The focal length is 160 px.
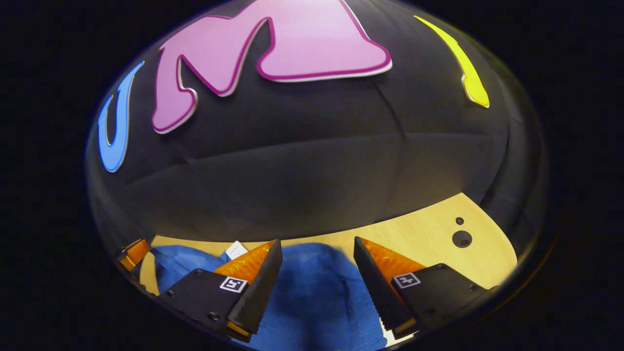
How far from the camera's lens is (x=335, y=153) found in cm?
20.7

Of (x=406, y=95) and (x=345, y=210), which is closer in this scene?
(x=406, y=95)

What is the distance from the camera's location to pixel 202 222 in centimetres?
27.4

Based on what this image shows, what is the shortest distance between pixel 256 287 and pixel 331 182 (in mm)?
193

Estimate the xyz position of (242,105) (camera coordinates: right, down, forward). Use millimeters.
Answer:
(-85, -100, 153)

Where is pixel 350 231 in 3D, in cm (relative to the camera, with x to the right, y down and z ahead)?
(8.1, 12.7, 31.4)

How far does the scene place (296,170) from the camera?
21.8cm

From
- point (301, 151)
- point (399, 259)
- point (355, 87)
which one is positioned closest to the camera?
point (399, 259)

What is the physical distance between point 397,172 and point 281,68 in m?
0.244

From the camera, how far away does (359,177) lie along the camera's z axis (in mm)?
236

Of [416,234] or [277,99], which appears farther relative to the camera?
[416,234]

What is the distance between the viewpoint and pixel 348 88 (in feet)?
0.506

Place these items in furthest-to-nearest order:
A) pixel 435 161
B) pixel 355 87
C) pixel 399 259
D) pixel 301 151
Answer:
pixel 435 161 > pixel 301 151 > pixel 355 87 > pixel 399 259

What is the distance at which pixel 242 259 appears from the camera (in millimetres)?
101

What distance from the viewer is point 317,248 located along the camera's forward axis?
0.914ft

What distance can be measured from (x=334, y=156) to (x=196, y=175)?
0.221 metres

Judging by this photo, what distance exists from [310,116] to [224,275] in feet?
0.635

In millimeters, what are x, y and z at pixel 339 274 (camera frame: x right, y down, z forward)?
(44, 184, 219)

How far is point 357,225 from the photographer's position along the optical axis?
1.037ft

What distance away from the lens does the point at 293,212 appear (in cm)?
27.0

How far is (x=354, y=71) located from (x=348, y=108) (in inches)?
2.15

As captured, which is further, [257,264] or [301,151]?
[301,151]

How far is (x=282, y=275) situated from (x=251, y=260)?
7.07 inches
